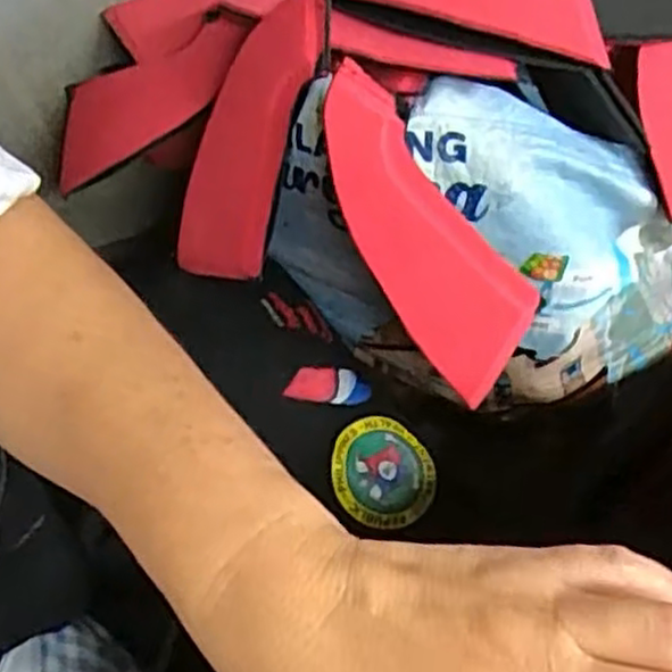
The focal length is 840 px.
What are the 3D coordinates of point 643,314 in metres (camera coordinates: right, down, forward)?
(0.189, -0.013, 0.516)

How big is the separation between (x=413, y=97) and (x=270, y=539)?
281 millimetres

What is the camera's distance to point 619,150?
0.49 meters

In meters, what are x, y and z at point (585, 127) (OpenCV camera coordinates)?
(0.145, -0.121, 0.487)

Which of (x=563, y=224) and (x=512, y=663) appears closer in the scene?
(x=512, y=663)

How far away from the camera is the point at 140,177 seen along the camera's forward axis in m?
0.63

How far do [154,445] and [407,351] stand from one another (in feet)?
1.03

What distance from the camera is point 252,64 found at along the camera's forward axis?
0.47m

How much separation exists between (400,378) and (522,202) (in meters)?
0.17

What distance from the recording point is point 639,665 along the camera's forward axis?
0.21m

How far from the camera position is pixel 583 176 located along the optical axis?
46.1 centimetres

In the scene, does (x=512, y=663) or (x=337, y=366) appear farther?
(x=337, y=366)

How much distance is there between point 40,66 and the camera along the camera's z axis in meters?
0.56

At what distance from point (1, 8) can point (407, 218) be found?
0.957 feet

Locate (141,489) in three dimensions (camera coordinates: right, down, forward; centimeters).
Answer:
(-6.0, 4.7, 25.7)

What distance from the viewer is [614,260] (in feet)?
1.56

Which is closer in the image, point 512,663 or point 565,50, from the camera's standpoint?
point 512,663

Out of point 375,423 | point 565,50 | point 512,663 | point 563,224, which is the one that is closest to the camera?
point 512,663

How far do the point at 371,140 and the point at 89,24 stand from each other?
0.24m

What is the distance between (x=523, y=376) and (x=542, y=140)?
151 millimetres

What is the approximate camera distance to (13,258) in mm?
318

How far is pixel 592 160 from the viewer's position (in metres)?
0.46

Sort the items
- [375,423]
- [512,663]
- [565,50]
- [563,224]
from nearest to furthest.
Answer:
1. [512,663]
2. [565,50]
3. [563,224]
4. [375,423]
